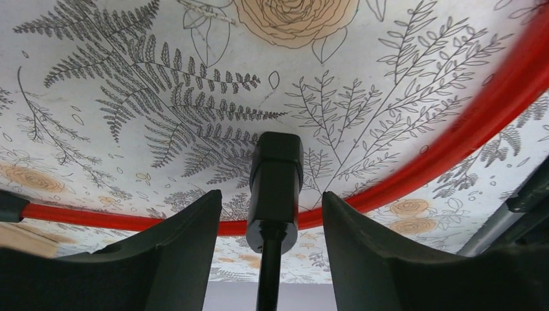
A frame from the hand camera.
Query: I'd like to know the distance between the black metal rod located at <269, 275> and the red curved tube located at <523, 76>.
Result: roughly 0.121 m
